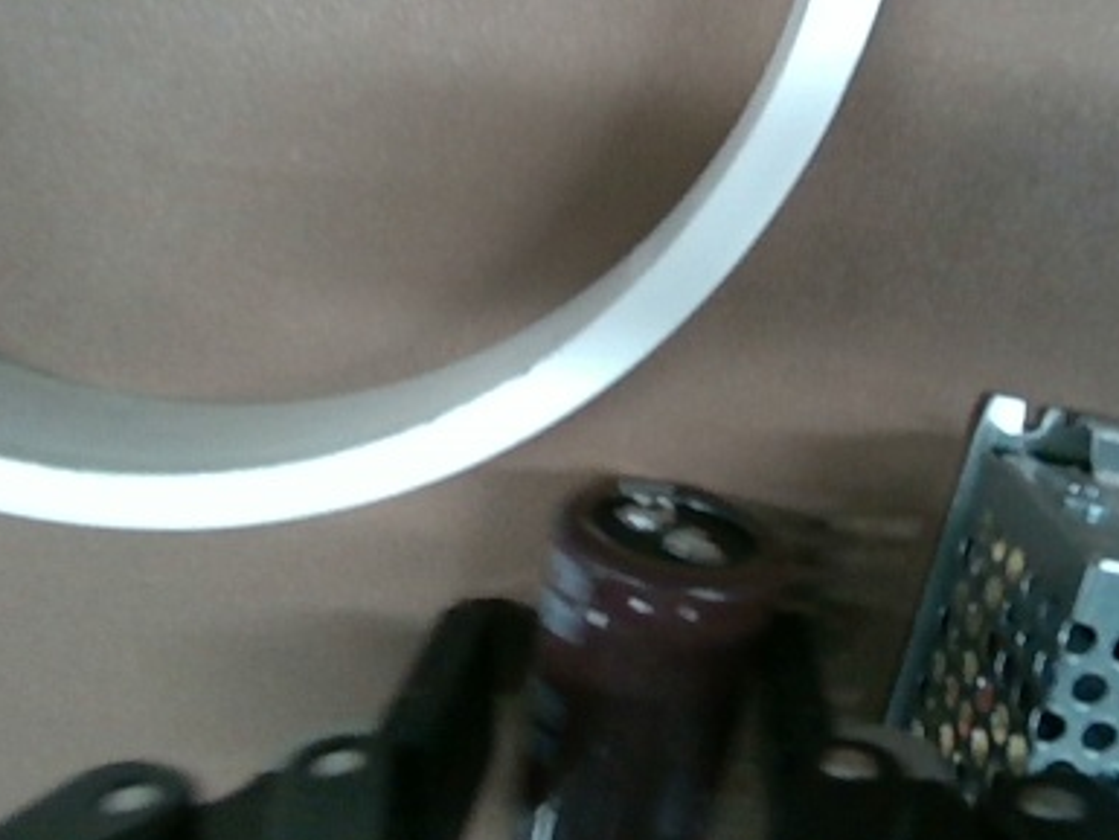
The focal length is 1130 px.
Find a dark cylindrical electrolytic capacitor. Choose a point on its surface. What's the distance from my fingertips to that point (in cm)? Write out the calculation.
Where the fingertips would meet: pixel (618, 714), depth: about 16.4 cm
Dark cylindrical electrolytic capacitor: pixel (664, 579), depth: about 13.1 cm
Ahead = object depth - fingertip depth = 13.1 - 16.4 = -3.3 cm
Right of the fingertips: about 0.7 cm
Down from the fingertips: about -2.8 cm
Straight-line distance = sqrt(ahead^2 + right^2 + down^2) = sqrt((-3.3)^2 + 0.7^2 + (-2.8)^2) = 4.4 cm
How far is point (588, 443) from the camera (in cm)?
15.3
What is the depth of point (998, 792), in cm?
11.2
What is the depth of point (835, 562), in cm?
15.9
